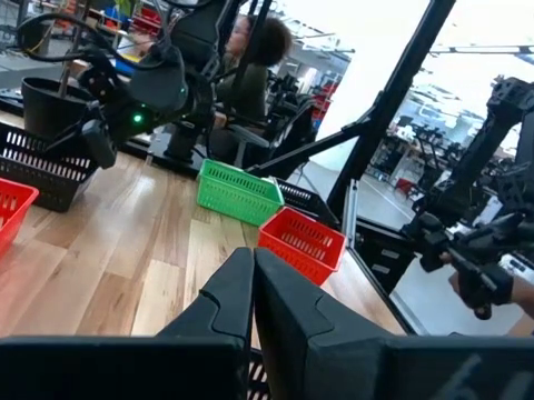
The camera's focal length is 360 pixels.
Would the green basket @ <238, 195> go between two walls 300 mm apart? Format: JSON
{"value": true}
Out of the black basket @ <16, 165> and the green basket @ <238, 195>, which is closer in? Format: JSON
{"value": "black basket"}
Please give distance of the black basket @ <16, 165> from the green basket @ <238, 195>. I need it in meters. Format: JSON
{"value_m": 0.342}
